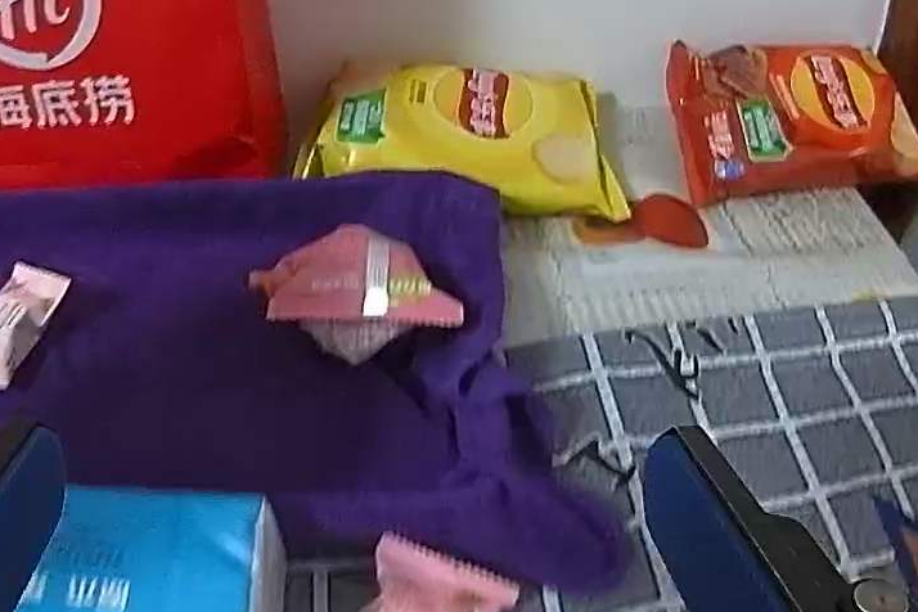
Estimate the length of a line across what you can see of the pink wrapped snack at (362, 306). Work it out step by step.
Actual size ≈ 5.5 cm
Opposite edges: (327, 234), (382, 347)
Apparent size = √((382 - 327)² + (347 - 234)²) = 126 px
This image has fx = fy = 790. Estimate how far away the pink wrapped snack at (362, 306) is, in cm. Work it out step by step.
Distance from the camera = focal length · actual size / apparent size = 790 · 5.5 / 126 = 34.5 cm
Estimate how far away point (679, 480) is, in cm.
9.6
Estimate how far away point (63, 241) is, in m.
0.436
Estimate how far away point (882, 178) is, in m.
0.449
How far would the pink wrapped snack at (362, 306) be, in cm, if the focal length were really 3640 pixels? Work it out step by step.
Distance from the camera = focal length · actual size / apparent size = 3640 · 5.5 / 126 = 158.9 cm
